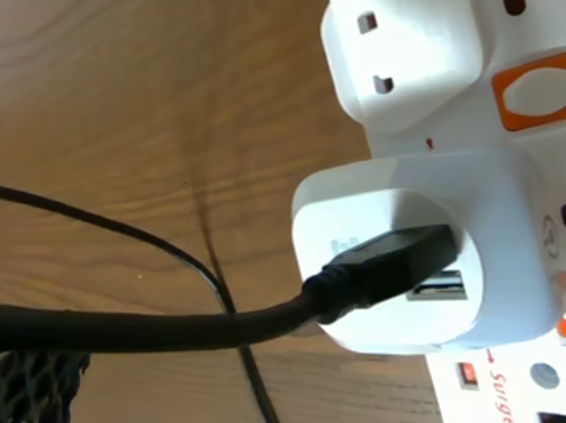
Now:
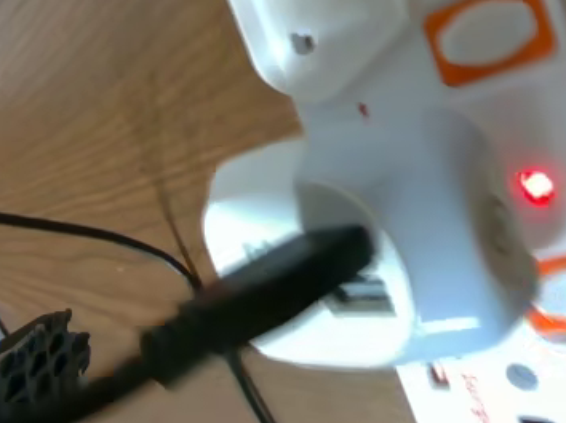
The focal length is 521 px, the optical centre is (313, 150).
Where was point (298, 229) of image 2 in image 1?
[389, 227]
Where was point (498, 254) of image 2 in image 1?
[550, 258]
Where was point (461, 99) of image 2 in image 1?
[516, 141]
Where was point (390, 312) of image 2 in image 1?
[463, 296]
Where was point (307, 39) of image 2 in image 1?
[387, 81]
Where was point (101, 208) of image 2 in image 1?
[132, 215]
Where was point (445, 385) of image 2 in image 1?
[473, 384]
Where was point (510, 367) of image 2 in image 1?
[534, 367]
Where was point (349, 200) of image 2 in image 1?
[438, 206]
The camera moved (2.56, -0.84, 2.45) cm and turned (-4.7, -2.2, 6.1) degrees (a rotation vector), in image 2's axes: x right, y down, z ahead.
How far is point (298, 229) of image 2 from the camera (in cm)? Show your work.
Match in image 1: (389, 227)
Lens distortion: small
Without the rotation = (389, 227) rotated by (4.7, 2.2, -6.1) degrees = (414, 175)
Parallax in x = 414 - 298 = 116 px
Pixels from centre = 414 - 313 = 101 px
Depth = (focal length × move right - pixels from centre × move ahead) / parallax = (521 × 2.56 - 101 × 2.45) / 116 = (1333.76 - 247.45) / 116 = 1086.31 / 116 = 9.4 cm
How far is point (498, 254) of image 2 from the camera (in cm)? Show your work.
Match in image 1: (550, 258)
Lens distortion: small
Without the rotation = (550, 258) rotated by (4.7, 2.2, -6.1) degrees = (580, 189)
Parallax in x = 580 - 498 = 82 px
Pixels from centre = 580 - 313 = 267 px
Depth = (focal length × move right - pixels from centre × move ahead) / parallax = (521 × 2.56 - 267 × 2.45) / 82 = (1333.76 - 654.15) / 82 = 679.61 / 82 = 8.3 cm
